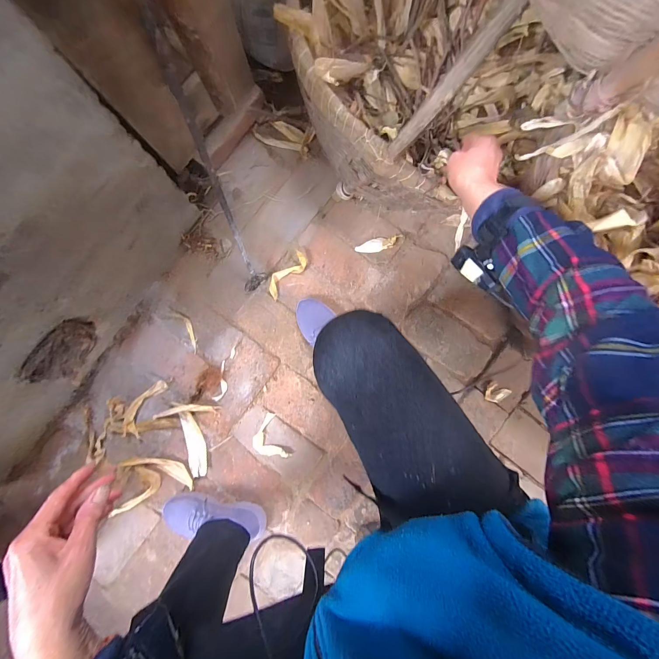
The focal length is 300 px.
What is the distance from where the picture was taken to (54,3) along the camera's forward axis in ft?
1.237

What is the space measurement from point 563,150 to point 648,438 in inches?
16.48

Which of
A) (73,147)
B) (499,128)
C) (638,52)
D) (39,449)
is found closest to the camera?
(638,52)

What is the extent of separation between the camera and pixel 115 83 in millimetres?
472

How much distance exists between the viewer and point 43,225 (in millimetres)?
458

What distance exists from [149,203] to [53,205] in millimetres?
162

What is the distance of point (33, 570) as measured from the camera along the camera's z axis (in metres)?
0.264

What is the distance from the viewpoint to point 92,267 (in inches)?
22.84

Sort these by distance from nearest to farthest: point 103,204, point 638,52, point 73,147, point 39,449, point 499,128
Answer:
point 638,52 → point 73,147 → point 103,204 → point 499,128 → point 39,449

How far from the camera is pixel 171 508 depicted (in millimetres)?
722

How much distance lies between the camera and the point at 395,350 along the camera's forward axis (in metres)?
0.298

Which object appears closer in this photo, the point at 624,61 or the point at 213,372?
the point at 624,61

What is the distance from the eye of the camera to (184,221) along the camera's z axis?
70.4 cm

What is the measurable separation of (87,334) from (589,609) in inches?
31.85

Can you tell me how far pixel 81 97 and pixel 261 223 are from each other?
414 millimetres

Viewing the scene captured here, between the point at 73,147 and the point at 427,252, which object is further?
the point at 427,252

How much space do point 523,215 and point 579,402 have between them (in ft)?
0.667

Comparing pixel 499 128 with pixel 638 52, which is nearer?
pixel 638 52

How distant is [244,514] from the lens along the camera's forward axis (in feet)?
2.316

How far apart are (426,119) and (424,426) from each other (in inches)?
18.79

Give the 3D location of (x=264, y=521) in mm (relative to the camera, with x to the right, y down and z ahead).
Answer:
(-155, 460, 724)

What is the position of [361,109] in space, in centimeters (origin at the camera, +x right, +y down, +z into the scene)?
(5.9, -40.9, 56.4)

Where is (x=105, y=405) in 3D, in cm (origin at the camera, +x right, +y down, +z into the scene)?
(-55.3, 18.8, 74.8)
